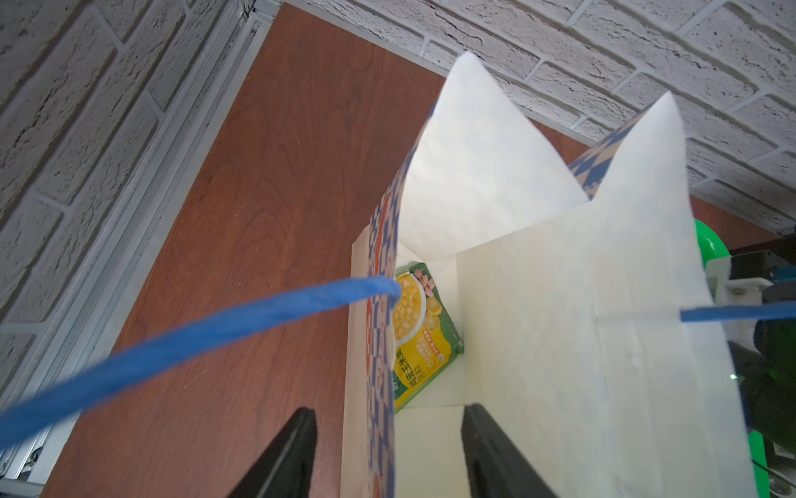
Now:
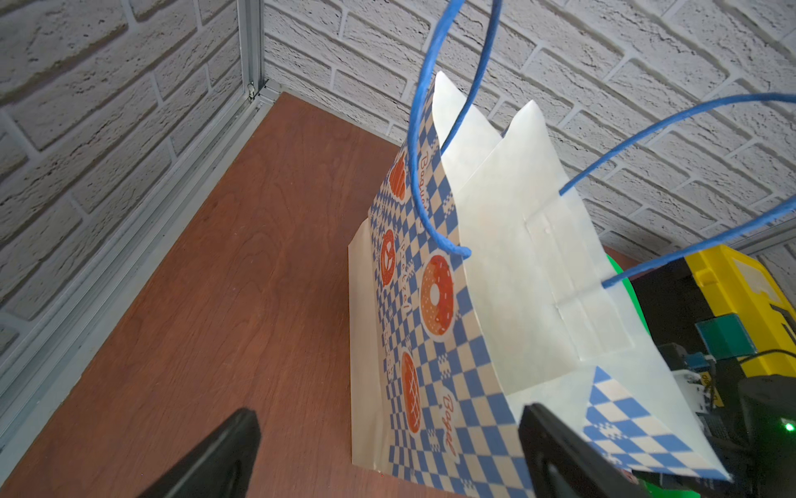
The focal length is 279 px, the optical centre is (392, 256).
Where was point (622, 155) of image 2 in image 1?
[773, 74]
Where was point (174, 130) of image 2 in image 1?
[151, 81]
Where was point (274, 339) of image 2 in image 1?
[286, 339]
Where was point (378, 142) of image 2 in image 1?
[408, 70]
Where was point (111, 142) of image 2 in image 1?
[66, 115]
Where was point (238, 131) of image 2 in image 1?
[230, 71]
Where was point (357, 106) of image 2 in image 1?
[381, 17]
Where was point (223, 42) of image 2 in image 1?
out of view
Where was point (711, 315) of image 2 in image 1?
out of view
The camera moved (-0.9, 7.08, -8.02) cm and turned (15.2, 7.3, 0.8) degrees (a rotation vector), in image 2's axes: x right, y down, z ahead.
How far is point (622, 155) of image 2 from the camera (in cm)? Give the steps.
Same point in image 1: (773, 74)
Lens distortion: small, but non-square pixels can throw off triangulation
Depth by eye: about 57.4 cm
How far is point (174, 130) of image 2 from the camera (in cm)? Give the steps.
Same point in image 1: (151, 81)
Lens distortion: small, but non-square pixels can throw off triangulation
Depth by eye: about 40.7 cm
